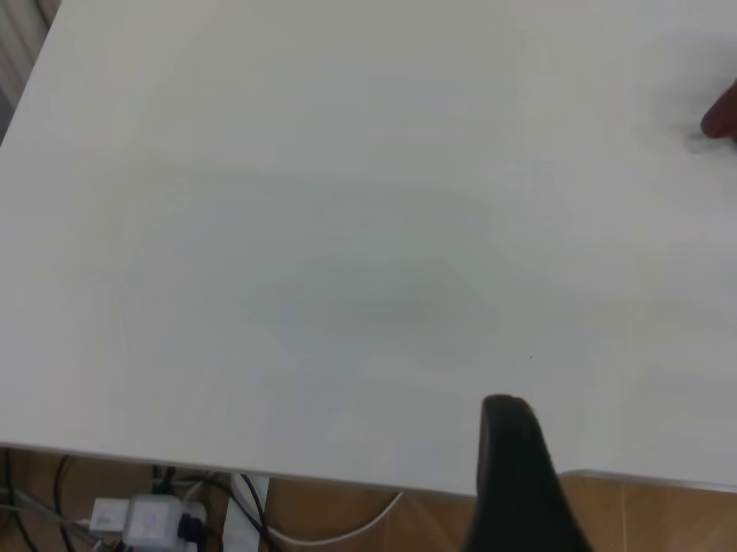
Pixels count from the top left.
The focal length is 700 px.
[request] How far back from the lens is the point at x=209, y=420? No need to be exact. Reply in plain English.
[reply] I'd estimate 47 cm.
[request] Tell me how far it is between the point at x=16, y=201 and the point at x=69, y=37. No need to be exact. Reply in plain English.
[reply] 17 cm or so.
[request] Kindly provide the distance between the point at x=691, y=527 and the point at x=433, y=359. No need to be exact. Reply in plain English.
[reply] Roughly 99 cm in a straight line.
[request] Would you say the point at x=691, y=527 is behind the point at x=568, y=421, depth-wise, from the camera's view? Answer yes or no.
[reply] Yes
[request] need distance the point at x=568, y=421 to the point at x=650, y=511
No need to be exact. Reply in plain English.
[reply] Around 91 cm, point to point.
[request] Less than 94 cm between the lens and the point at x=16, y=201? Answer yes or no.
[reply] Yes
